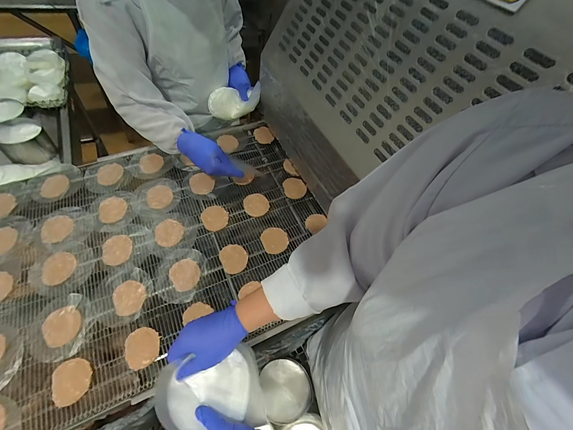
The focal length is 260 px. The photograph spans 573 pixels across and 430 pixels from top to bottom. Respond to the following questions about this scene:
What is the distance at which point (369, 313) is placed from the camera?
248 mm

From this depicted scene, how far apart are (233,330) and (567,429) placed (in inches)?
14.14

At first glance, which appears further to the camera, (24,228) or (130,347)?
(24,228)

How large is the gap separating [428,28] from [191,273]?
64.3cm

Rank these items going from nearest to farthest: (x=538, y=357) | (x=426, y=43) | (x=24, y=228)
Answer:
1. (x=538, y=357)
2. (x=426, y=43)
3. (x=24, y=228)

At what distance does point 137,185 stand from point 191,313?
1.293 feet

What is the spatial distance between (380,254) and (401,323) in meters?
0.116

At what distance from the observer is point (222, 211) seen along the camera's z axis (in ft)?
2.224

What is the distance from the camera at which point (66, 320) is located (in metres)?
0.519

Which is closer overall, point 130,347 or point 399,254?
point 399,254

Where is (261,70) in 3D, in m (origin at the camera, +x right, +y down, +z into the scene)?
(-0.072, -0.410, 0.739)

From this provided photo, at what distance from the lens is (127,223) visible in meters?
0.640

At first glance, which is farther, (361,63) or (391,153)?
(361,63)

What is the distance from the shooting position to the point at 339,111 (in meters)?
0.534

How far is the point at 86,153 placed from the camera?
1.917 metres

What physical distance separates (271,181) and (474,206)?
0.610 meters

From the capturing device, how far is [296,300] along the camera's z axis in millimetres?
397

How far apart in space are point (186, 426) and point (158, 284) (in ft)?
0.940

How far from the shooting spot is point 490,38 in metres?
0.365

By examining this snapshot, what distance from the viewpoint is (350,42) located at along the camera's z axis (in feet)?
1.697

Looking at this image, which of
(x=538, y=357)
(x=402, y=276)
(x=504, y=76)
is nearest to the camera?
(x=538, y=357)

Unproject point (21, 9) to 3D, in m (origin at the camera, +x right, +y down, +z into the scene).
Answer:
(-1.679, -1.302, 1.646)

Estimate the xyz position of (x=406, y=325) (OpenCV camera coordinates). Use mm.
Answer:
(93, 86, 202)
